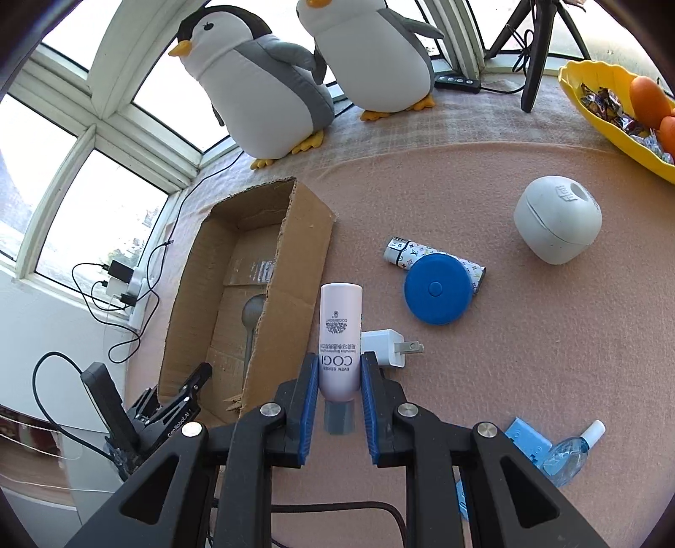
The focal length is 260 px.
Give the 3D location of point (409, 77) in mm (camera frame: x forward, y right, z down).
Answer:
(218, 83, -249)

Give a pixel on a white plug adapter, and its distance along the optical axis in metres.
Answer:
(386, 347), 0.156 metres

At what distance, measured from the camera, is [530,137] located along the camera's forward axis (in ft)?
0.574

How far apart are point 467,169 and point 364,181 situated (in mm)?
109

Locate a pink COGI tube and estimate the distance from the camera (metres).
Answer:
(341, 337), 0.110 metres

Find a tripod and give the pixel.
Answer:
(536, 46)

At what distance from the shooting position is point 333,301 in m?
0.112

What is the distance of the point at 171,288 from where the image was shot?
43.0cm

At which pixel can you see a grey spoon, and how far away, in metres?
(251, 314), 0.256 metres

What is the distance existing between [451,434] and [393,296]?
0.141m

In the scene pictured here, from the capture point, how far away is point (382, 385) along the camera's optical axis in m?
0.093

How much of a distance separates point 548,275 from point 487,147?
0.141m

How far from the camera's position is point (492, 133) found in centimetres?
19.9

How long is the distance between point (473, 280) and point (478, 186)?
0.307 ft

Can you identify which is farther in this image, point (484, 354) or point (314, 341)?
point (314, 341)

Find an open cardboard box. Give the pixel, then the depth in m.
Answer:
(295,269), 0.201 m

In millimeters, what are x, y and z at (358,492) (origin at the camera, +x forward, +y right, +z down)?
(159, 15, 156)

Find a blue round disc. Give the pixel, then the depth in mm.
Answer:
(438,289), 166 mm

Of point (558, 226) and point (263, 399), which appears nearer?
point (558, 226)

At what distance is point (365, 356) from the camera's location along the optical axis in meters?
0.114

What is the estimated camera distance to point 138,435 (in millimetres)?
166

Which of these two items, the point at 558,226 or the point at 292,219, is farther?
the point at 292,219

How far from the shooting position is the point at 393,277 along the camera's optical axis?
20.7cm
